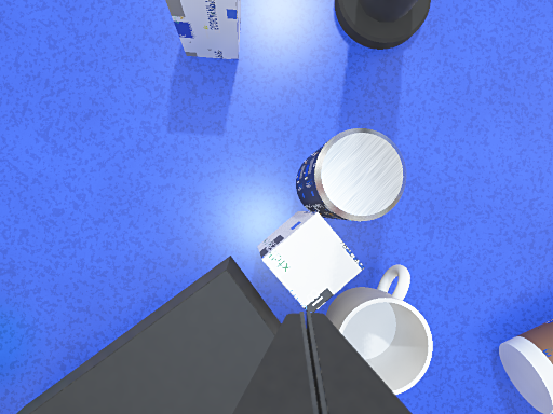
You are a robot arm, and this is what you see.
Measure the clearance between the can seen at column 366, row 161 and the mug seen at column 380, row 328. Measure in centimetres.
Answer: 5.9 cm
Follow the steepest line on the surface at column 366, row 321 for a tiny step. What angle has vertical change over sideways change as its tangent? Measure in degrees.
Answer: 0 degrees
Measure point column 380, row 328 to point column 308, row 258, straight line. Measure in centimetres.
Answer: 16.5 cm
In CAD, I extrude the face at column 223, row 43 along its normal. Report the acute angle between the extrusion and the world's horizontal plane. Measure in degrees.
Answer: 0 degrees
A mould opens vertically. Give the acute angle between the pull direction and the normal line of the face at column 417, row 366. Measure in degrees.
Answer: 88 degrees
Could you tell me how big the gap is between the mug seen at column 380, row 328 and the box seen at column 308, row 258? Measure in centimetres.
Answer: 3.3 cm
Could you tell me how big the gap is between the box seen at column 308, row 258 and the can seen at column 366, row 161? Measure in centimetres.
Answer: 0.7 cm
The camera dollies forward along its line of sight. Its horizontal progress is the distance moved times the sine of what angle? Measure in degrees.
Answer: 4 degrees
